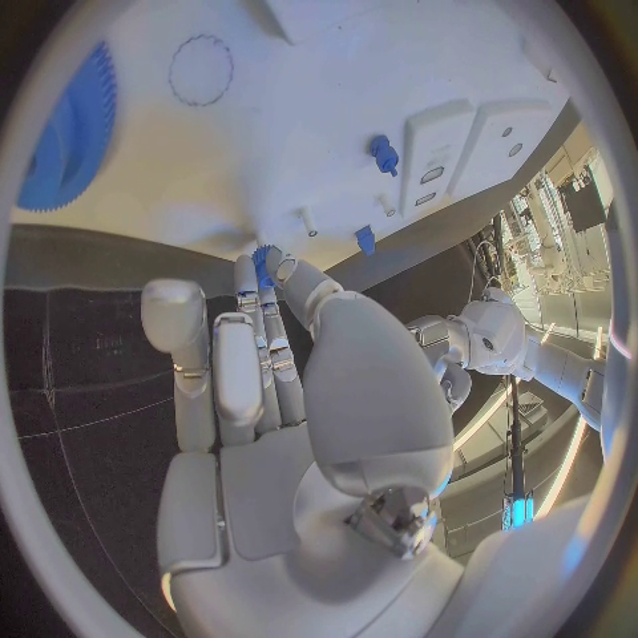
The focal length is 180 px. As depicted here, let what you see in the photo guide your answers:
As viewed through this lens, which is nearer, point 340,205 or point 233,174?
point 233,174

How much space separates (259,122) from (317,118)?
0.03 m

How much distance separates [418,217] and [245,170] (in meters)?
0.24

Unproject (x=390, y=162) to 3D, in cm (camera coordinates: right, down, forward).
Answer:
(4.7, -7.7, 8.9)

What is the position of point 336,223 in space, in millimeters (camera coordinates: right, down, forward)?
(24, -78, 173)

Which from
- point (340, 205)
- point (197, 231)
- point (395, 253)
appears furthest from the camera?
point (395, 253)

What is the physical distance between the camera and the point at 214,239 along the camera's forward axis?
0.12m

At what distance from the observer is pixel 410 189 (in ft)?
0.44

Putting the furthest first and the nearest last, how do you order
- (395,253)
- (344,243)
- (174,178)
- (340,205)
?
(395,253)
(344,243)
(340,205)
(174,178)

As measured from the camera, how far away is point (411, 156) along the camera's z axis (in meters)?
0.10

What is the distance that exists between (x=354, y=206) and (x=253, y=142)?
0.356ft

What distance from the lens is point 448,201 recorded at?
0.19 meters

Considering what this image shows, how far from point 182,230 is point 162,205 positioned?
2.5 centimetres

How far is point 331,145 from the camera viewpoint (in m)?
0.09

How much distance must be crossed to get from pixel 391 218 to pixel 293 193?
14.2 cm

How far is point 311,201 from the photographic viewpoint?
12.8cm

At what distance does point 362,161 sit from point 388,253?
259mm

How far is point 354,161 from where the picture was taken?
0.10 m

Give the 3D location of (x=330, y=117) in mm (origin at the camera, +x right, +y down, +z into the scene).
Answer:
(8, -82, 69)

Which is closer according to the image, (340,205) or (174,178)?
(174,178)

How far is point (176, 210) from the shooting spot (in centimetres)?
8.1

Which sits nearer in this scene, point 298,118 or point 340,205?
point 298,118

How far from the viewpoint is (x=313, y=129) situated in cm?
7.3
